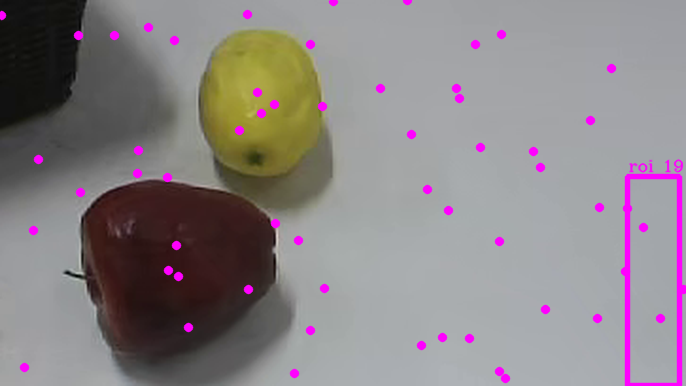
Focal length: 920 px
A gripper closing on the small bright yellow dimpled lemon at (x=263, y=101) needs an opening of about 6.0 centimetres.
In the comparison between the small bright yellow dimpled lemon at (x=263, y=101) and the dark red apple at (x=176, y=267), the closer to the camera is the dark red apple.
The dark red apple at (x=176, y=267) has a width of 7.9 centimetres.
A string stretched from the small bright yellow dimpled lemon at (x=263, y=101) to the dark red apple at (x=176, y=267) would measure 10.8 centimetres.
